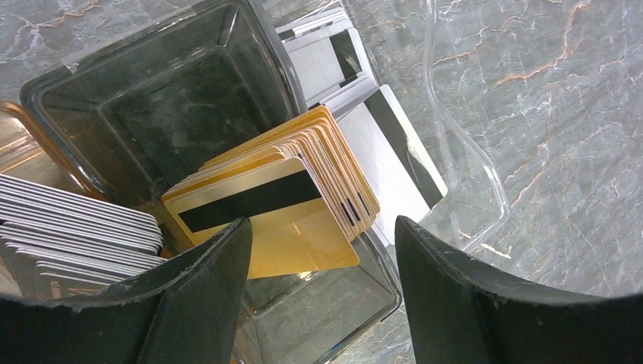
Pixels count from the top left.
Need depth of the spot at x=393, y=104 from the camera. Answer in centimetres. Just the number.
19
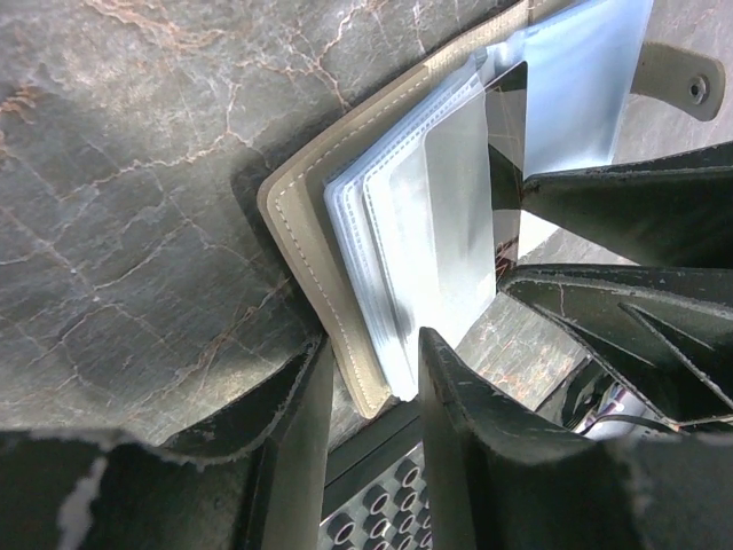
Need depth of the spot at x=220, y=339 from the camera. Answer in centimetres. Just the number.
12
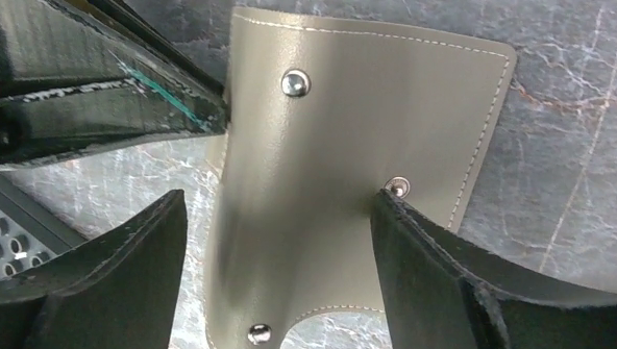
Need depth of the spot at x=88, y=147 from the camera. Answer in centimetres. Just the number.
14
